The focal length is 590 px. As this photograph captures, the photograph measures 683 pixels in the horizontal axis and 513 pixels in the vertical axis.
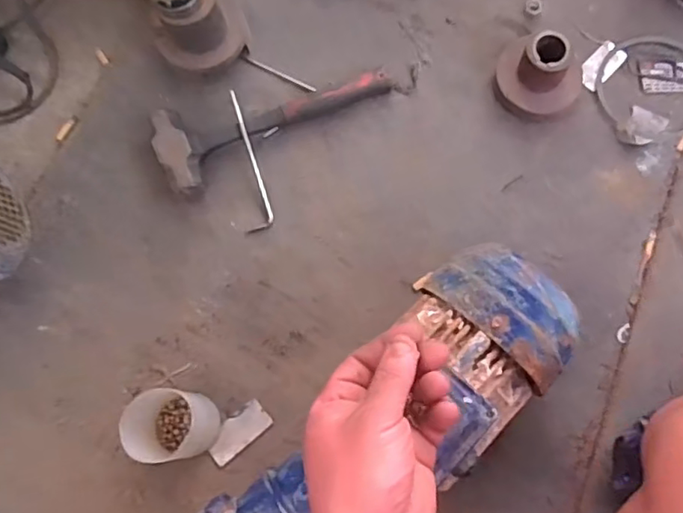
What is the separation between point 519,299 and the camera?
56.0 centimetres

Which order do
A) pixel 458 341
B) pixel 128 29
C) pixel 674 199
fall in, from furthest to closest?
pixel 128 29 > pixel 674 199 > pixel 458 341

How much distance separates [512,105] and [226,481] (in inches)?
24.34

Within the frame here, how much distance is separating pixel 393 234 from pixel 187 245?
267mm

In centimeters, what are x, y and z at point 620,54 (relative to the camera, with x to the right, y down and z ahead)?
(40.3, -29.2, 82.7)

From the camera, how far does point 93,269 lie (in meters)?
0.784

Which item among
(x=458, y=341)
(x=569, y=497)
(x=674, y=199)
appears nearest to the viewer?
(x=458, y=341)

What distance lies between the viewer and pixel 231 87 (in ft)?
2.744

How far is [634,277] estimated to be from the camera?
74.2 centimetres

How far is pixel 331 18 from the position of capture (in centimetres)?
87.5

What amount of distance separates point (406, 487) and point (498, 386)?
0.811ft

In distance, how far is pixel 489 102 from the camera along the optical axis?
0.823m

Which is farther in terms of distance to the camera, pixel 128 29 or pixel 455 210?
pixel 128 29

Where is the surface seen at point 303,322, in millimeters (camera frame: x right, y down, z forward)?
(-47, 85, 765)

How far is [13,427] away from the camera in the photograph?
0.747 m

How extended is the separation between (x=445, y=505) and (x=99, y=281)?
512 mm

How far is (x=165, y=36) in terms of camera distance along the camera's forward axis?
0.828m

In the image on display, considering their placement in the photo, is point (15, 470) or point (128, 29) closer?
point (15, 470)

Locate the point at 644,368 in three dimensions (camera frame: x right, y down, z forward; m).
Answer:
(0.383, 0.141, 0.709)

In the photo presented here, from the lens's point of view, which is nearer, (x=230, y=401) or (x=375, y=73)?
(x=230, y=401)

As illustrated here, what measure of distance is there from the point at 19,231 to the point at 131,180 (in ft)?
0.467

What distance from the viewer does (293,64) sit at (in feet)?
2.825

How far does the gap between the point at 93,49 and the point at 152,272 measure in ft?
1.129
